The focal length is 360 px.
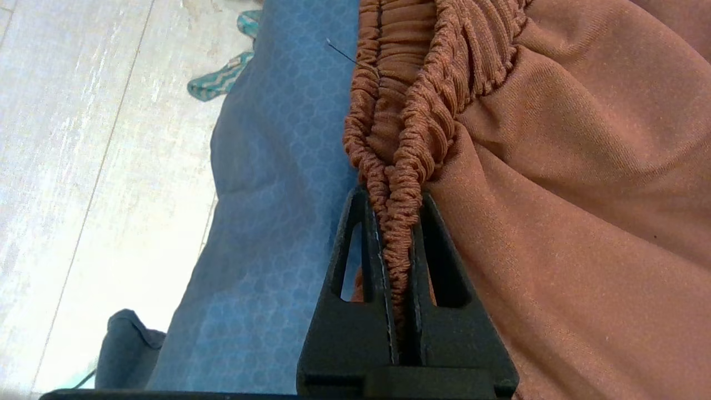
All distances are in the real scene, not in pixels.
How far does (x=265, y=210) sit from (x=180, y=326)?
0.233 feet

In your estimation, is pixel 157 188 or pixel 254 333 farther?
pixel 157 188

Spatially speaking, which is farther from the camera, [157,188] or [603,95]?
[157,188]

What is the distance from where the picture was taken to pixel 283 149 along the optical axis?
162 mm

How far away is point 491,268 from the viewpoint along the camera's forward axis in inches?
5.20

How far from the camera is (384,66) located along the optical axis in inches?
5.22

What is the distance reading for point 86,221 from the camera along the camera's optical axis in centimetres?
65.4

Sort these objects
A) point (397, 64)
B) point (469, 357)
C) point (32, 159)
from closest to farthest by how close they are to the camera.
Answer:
point (469, 357) < point (397, 64) < point (32, 159)

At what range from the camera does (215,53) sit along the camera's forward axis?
2.398ft

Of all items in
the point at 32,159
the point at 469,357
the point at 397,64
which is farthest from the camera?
the point at 32,159

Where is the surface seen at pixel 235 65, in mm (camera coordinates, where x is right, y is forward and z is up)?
(-243, 733, 284)

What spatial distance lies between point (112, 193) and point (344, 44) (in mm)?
681

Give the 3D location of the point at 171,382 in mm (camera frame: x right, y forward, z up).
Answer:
(-86, 167, -82)

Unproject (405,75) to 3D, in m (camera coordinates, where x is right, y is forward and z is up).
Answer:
(0.018, 0.129, 0.046)

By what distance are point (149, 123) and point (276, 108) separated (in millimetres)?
647

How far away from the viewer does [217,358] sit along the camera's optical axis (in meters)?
0.158

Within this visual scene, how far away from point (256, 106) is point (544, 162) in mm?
133

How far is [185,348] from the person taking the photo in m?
0.167

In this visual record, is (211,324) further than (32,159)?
No

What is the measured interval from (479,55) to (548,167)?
55mm

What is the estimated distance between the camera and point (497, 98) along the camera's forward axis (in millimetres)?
141

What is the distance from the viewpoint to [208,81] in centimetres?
72.2

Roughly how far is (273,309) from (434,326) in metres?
0.088
